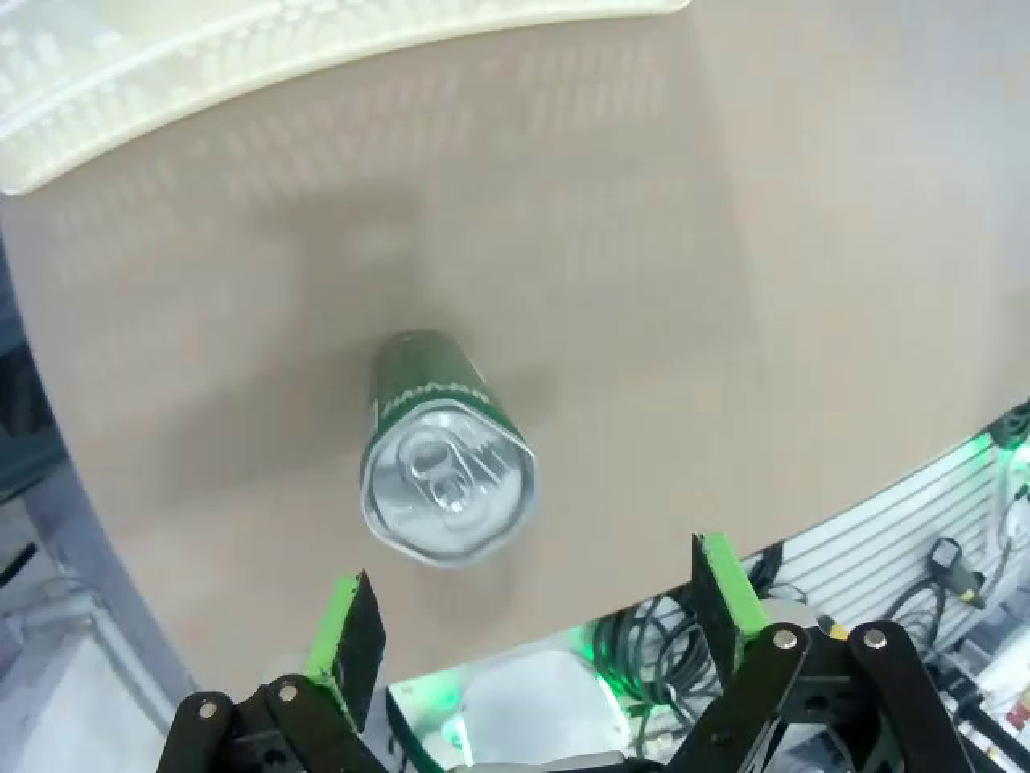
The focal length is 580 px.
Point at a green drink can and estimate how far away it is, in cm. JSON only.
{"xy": [448, 467], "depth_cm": 17.0}
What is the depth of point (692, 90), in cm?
28.8
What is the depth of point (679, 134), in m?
0.293
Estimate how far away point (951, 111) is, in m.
0.328
